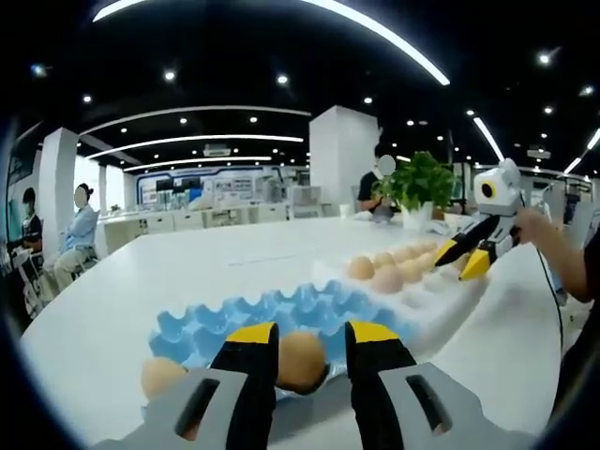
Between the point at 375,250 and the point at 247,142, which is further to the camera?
the point at 247,142

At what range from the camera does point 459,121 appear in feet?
9.641

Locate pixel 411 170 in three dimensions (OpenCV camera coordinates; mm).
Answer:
(421, -241, 704)

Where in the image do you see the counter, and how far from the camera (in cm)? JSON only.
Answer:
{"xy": [233, 258], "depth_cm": 47.4}

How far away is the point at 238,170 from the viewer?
18.099 feet

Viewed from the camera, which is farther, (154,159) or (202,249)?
(154,159)

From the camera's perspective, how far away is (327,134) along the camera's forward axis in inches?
139.83

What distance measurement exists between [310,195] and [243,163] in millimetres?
3329

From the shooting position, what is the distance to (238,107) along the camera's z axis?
3.271m

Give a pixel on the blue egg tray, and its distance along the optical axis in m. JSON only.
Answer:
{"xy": [239, 314], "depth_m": 0.174}

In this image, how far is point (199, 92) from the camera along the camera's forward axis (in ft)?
8.086

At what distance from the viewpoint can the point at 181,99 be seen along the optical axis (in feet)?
8.151

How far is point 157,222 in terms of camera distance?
81.84 inches

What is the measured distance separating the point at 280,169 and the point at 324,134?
7.464 ft

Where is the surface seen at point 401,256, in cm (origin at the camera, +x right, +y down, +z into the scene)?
(16.5, 4.7, 31.9)

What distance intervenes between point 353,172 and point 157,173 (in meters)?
5.863

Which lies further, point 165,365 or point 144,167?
point 144,167

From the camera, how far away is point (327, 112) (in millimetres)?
3467

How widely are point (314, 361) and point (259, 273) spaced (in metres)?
0.289
